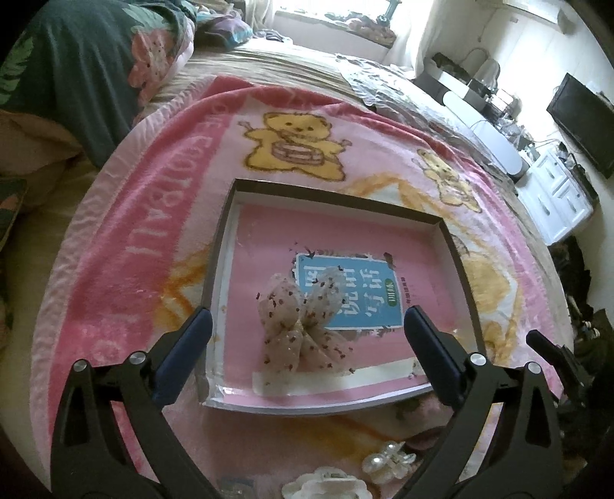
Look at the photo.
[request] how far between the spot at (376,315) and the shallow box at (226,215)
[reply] 19.0 centimeters
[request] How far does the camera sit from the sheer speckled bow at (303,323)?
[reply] 19.5 centimeters
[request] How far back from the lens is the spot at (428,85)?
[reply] 189.1 centimeters
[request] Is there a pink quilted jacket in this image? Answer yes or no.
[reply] no
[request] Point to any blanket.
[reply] (153,215)
